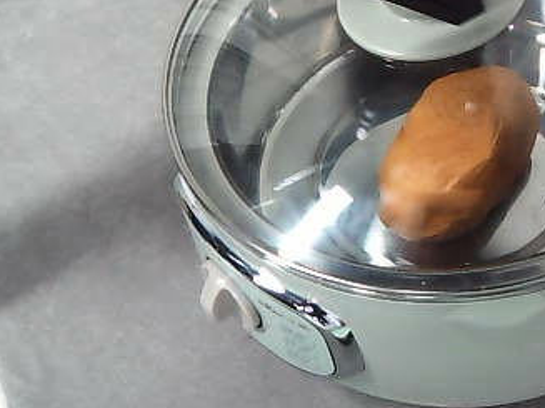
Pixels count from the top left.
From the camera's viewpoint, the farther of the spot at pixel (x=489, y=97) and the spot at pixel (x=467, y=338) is the spot at pixel (x=489, y=97).
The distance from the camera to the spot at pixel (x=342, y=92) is 0.446 m.
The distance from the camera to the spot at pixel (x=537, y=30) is 0.406 m.
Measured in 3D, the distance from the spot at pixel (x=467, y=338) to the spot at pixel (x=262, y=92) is 0.183 m.
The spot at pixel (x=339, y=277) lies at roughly 0.284 m from the camera.
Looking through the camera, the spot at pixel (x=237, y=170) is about 0.361 m away.
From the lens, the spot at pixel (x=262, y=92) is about 0.413 m away.
